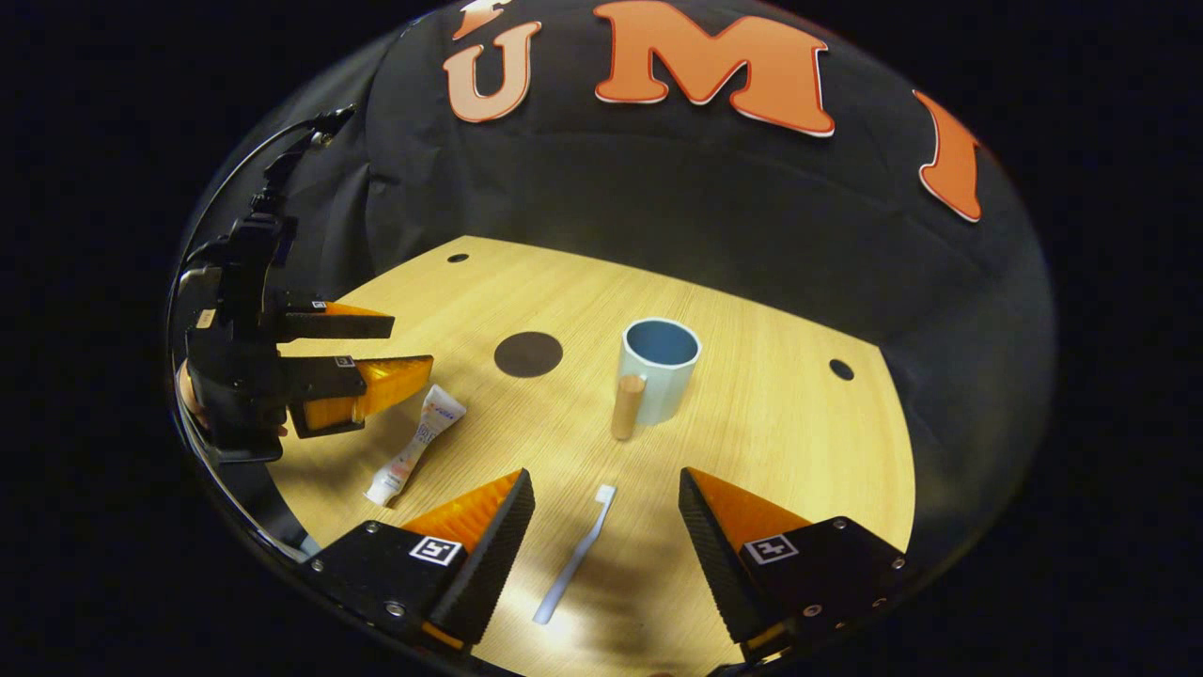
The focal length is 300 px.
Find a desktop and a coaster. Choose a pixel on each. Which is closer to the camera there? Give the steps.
Desktop: at (779, 442), depth ~ 29.4 cm
Coaster: at (528, 354), depth ~ 39.5 cm
Depths: 29.4 < 39.5
Closer: desktop
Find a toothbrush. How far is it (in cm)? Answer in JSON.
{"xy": [574, 555], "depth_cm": 19.5}
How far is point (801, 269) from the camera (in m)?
0.415
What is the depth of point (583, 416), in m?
0.322
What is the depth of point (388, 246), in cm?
64.7
